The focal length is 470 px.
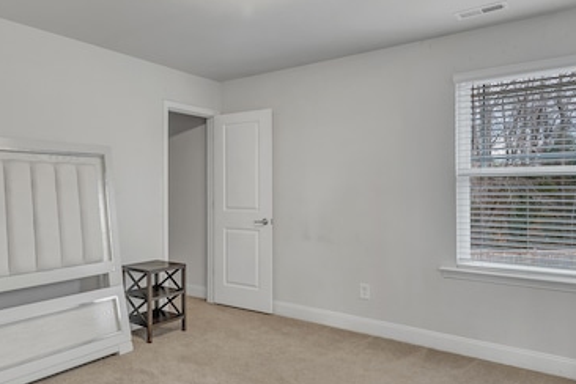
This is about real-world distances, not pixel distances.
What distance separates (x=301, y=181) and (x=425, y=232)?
4.09 ft

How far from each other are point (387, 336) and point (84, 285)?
260 centimetres

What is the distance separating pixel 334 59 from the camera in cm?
446

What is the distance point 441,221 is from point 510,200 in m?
0.50

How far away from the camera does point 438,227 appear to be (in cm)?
397

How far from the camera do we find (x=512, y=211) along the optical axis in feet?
12.2

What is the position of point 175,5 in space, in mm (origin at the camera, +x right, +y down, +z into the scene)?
(-753, -1231, 3032)

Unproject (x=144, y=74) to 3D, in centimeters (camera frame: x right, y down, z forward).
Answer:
(-136, -110, 424)

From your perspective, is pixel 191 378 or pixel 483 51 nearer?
pixel 191 378

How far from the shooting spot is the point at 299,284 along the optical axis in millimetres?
4664

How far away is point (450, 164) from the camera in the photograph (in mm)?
3910

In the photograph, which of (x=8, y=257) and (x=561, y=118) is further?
(x=561, y=118)

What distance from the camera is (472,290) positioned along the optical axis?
382 cm

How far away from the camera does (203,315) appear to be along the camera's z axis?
4.62 m

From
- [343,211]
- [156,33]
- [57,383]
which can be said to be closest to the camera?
[57,383]

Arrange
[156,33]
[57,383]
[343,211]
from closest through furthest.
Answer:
[57,383] < [156,33] < [343,211]

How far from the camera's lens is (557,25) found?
139 inches

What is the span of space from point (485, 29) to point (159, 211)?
310 centimetres

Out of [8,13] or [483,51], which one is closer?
[8,13]

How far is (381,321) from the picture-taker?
166 inches

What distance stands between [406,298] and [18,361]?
302cm

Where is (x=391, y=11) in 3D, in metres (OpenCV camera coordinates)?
(0.68, -1.22, 3.35)

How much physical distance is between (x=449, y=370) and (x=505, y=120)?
6.12 ft
